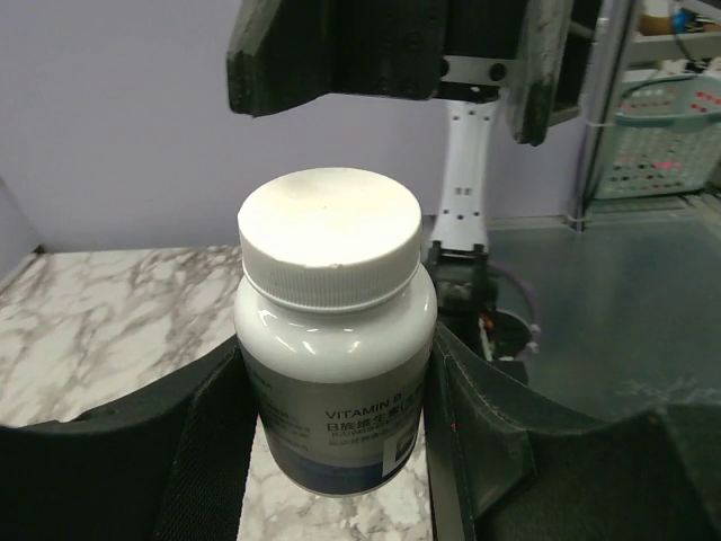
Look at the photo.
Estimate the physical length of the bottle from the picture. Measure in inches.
Approximately 3.5 inches.
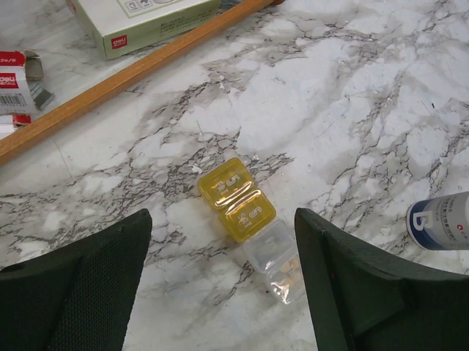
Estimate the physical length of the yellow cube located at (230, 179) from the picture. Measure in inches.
Approximately 1.6 inches.
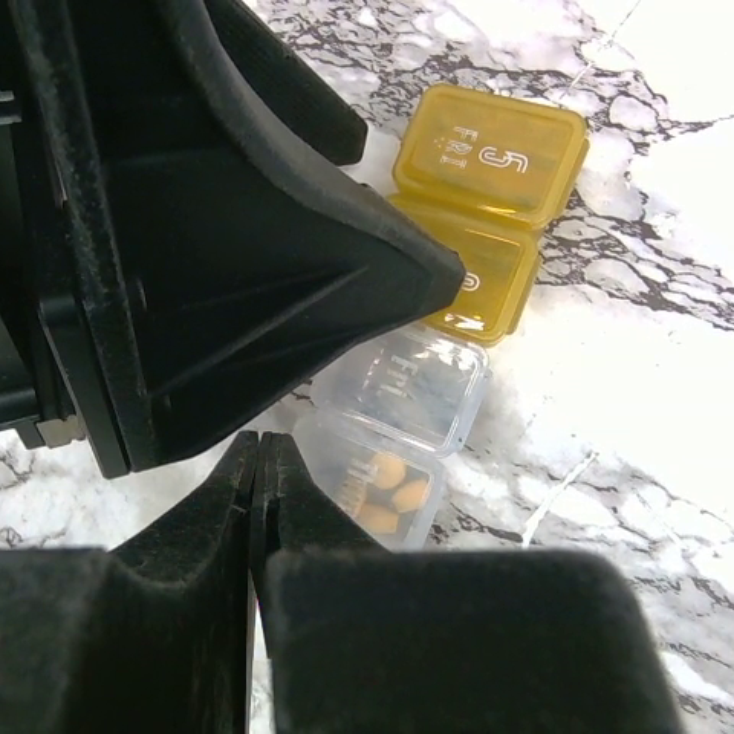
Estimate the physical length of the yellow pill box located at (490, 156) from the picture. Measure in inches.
Approximately 1.6 inches.
